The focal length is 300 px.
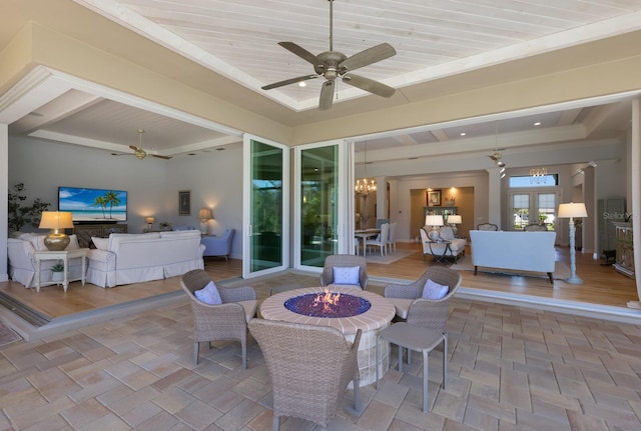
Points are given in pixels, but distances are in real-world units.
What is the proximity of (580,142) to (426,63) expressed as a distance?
6.41 meters

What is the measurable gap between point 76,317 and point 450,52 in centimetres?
571

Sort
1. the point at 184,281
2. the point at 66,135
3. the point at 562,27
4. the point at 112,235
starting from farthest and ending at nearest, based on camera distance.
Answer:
the point at 66,135 → the point at 112,235 → the point at 562,27 → the point at 184,281

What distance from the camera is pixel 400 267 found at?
7266 mm

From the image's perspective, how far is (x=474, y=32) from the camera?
3482 millimetres

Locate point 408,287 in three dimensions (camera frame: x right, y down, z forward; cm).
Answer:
(98, 80, 332)

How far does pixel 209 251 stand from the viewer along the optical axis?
7.77 m

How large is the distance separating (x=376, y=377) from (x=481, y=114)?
4156mm

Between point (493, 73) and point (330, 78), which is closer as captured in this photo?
point (330, 78)

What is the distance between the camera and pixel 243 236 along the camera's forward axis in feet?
18.7

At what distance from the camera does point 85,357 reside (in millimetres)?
2762

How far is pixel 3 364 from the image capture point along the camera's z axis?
8.63 feet

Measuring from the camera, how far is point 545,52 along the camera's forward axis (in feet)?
11.8

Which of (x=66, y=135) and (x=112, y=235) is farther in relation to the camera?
(x=66, y=135)

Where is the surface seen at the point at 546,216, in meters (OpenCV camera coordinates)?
(8.60, 0.04, 11.37)

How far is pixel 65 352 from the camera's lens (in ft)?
9.37

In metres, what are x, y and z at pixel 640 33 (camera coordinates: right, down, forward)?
(3.43, -1.95, 3.20)

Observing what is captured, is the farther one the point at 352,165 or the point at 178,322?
the point at 352,165

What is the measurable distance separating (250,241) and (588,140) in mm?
8759

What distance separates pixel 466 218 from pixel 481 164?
14.9ft

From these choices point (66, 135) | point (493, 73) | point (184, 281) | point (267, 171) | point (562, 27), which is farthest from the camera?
point (66, 135)

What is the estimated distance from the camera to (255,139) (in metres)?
5.88

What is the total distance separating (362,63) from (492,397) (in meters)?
2.87
